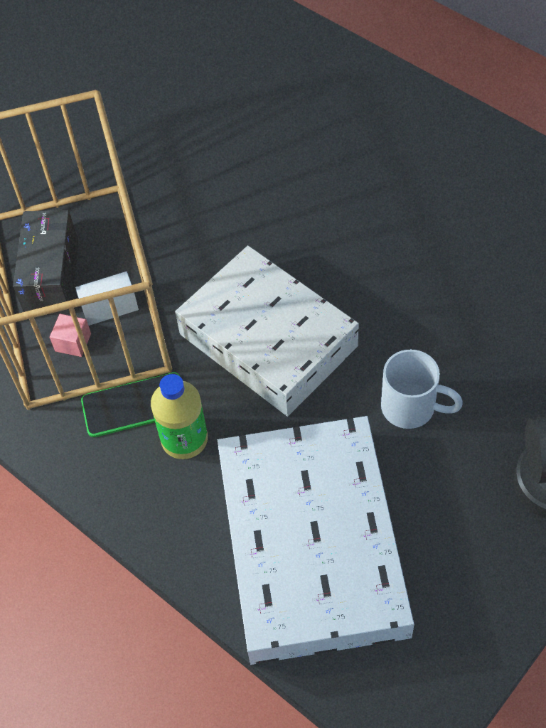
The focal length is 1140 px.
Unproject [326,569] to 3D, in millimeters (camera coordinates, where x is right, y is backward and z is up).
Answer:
(66, -1399, -252)

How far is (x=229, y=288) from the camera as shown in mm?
1615

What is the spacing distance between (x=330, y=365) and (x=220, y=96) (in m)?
0.569

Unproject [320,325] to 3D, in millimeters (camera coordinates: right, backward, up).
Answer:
(65, -1575, 53)

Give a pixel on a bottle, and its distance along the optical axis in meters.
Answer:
(179,417), 1.457 meters

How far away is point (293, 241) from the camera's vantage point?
173.0cm

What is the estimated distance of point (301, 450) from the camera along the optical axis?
4.874 ft

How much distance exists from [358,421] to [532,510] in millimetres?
251

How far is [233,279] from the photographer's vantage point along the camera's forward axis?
1.623 metres

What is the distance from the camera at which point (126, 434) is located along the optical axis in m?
1.571

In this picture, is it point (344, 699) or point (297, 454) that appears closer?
point (344, 699)

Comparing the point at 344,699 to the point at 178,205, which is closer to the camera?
the point at 344,699

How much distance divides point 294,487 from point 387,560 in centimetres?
15.2

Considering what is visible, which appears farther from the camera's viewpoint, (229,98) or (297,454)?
(229,98)

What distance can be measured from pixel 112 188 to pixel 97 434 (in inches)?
17.05

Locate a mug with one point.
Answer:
[413,381]

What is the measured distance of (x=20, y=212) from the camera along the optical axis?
5.812ft

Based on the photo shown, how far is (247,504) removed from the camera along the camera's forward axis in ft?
4.755

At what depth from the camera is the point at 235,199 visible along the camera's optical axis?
70.00 inches
